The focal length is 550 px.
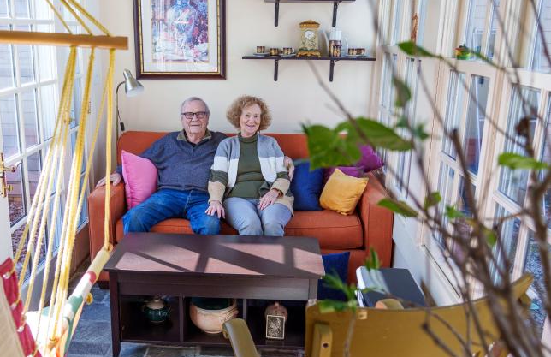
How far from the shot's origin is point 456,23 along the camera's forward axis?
2.43 meters

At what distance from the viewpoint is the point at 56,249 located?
3.27m

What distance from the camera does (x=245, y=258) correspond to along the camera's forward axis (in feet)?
8.65

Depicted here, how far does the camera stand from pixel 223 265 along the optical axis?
8.35 ft

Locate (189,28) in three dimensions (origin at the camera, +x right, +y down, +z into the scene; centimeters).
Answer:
(-63, -109, 397)

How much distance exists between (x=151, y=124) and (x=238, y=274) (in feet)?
6.64

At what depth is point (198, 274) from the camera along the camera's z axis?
8.10 feet

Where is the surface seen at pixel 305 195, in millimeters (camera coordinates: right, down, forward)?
(186, 110, 3544)

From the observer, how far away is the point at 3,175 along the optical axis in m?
2.52

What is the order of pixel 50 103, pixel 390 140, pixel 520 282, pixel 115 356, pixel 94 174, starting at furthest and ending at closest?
pixel 94 174, pixel 50 103, pixel 115 356, pixel 520 282, pixel 390 140

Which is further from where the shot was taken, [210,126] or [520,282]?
[210,126]

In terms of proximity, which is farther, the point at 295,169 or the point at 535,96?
the point at 295,169

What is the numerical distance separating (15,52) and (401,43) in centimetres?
261

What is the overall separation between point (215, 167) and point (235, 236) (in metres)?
0.73

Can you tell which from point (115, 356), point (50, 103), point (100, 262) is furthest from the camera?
point (50, 103)

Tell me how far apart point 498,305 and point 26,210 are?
2.87 m

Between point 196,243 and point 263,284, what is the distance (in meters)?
0.47

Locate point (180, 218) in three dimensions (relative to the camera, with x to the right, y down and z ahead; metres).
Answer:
(-0.59, 0.25, 3.35)

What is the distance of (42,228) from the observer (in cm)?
146

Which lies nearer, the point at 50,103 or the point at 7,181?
the point at 7,181

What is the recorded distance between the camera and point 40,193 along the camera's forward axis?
1512mm

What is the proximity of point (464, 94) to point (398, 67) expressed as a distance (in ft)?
3.54

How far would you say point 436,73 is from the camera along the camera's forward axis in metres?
2.60
